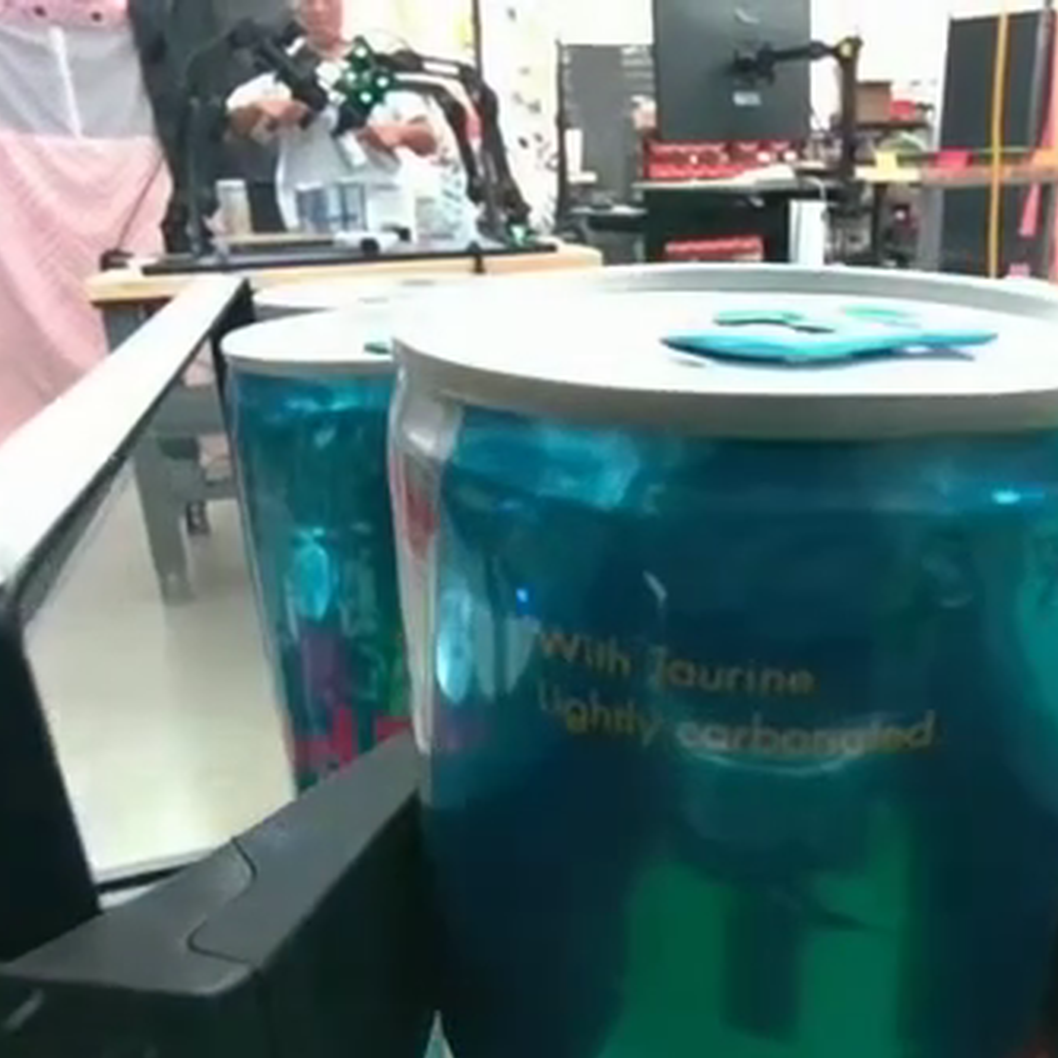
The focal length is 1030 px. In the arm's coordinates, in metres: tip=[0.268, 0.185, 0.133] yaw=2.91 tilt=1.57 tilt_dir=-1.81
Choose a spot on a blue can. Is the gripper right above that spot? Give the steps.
Blue can: at (761, 685)
Going straight down, the gripper lands at: (721, 757)
Gap right in the picture ≈ -0.003 m
Gap up in the picture ≈ -0.041 m (measured in the arm's xy plane; from this camera angle, the point appears above the landing spot)
Picture right, in the arm's axes = (cos(yaw), sin(yaw)) = (cos(2.91), sin(2.91)) = (-0.973, 0.230)
Picture up, in the arm's axes = (-sin(yaw), cos(yaw)) = (-0.230, -0.973)
Move = gap right × picture right + gap up × picture up = -0.003 × (-0.973, 0.230) + (-0.041) × (-0.230, -0.973) = (0.012, 0.039) m
New position = tip + move = (0.268, 0.185) + (0.012, 0.039) = (0.280, 0.224) m
Distance to move = √(0.012² + 0.039²) = 0.041 m
Lined up (within 0.02 m)? 0.041 ≥ 0.02, so no
